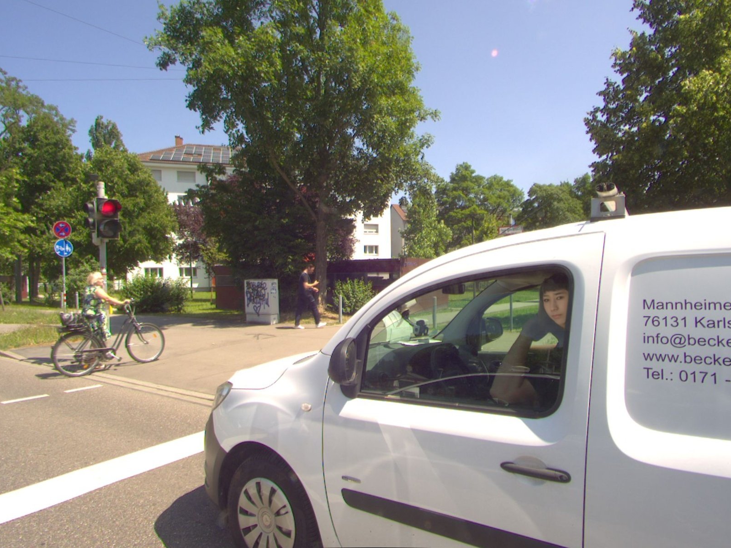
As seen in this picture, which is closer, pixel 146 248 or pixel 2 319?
pixel 2 319

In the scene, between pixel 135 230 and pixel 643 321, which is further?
pixel 135 230

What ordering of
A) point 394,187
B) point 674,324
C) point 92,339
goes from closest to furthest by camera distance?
1. point 674,324
2. point 92,339
3. point 394,187

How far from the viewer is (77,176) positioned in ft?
113

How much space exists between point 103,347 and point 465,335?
7119 millimetres

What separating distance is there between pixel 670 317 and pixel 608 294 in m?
0.19

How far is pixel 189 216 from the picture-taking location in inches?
1449

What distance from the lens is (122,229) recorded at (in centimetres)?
863

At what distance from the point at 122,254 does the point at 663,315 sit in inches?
1289

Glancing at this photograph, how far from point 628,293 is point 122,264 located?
111 feet

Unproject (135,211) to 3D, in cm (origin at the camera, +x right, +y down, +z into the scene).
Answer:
(-1505, -394, 2971)

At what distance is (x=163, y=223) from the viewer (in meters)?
29.6

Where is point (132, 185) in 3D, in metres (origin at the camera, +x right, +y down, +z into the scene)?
(-15.32, -5.60, 29.82)

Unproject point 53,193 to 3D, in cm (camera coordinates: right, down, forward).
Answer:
(-2190, -541, 3193)

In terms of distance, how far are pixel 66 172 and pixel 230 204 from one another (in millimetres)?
25713

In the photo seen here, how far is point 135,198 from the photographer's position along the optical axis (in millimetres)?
29257

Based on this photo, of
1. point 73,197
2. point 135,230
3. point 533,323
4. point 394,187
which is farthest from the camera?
point 73,197

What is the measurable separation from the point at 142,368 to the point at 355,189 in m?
9.59

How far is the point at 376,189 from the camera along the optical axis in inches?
586

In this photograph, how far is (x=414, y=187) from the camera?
18.6m

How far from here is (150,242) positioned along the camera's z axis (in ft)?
97.6

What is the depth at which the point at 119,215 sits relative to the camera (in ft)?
28.2
